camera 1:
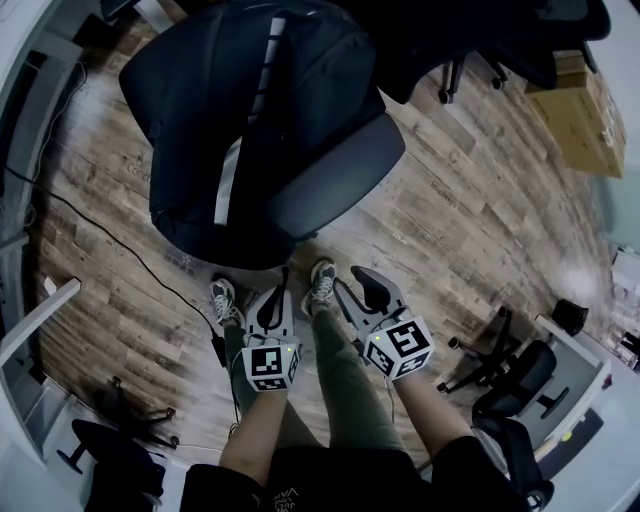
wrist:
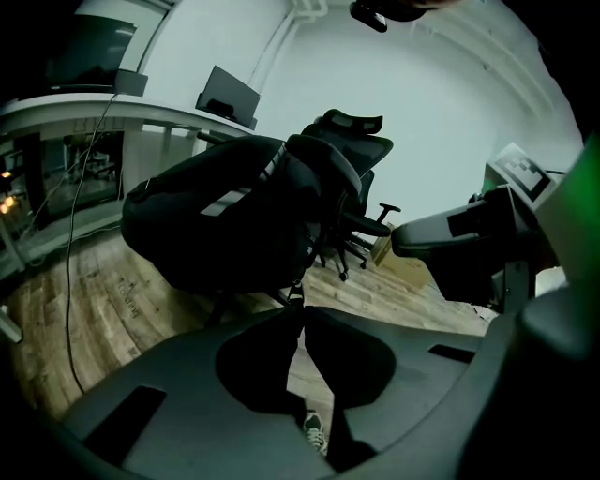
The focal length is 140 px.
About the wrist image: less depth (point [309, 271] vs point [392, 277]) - point [309, 271]
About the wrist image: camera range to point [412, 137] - 118 centimetres
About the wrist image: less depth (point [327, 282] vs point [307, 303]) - point [307, 303]
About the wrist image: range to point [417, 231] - 11 centimetres
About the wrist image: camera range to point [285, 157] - 39 centimetres
